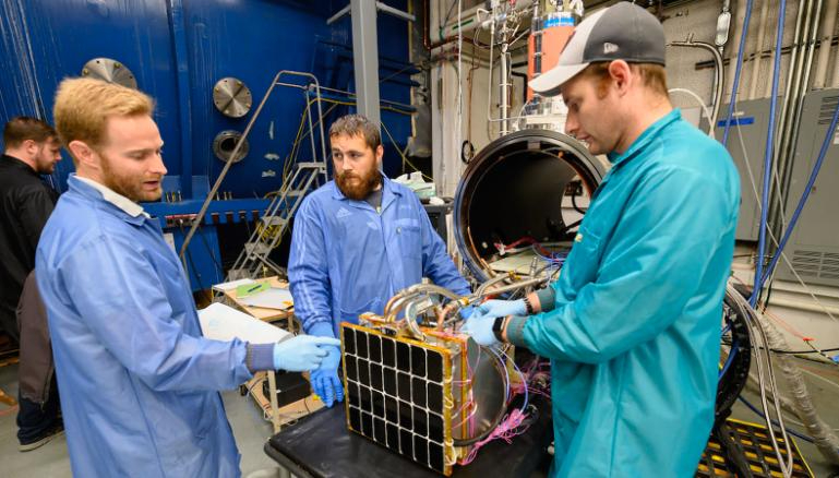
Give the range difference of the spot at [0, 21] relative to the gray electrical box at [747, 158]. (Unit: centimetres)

That's about -32 centimetres.

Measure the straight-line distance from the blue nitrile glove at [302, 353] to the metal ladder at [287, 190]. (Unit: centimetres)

About 192 centimetres apart.

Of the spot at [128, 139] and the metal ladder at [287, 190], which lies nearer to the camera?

The spot at [128, 139] is closer to the camera.

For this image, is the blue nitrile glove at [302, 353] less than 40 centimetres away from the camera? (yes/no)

No.

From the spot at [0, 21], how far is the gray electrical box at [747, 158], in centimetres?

Around 357 centimetres, point to point.

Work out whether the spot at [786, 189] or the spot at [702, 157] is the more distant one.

The spot at [786, 189] is further.

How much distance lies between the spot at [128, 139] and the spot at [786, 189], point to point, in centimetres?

Estimated: 272 centimetres.

